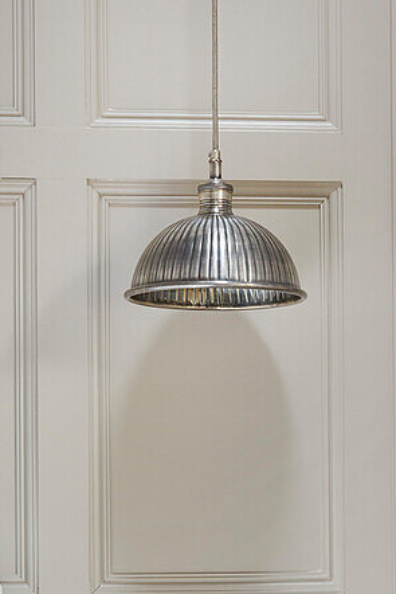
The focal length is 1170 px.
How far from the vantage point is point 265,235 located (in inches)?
64.1

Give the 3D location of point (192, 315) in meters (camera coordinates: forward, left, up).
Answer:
(1.81, 0.01, -0.03)

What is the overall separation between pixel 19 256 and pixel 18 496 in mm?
367

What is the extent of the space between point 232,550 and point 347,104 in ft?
2.34

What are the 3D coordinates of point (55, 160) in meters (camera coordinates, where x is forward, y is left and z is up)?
(1.83, 0.22, 0.20)

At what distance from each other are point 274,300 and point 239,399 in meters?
0.18

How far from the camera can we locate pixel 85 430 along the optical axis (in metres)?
1.78

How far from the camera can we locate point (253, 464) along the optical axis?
179 centimetres

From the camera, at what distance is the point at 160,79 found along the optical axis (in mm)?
1873

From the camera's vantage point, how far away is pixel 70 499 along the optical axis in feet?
5.77

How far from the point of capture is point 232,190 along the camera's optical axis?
1767 millimetres

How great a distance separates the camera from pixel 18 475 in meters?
1.78

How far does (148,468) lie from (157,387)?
0.41 ft

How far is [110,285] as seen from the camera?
1820 mm

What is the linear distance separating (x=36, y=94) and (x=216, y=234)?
0.44 meters

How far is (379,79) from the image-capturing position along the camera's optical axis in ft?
6.09

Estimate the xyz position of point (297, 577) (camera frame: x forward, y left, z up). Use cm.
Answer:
(176, -15, -43)

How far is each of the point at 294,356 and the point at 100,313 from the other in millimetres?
306
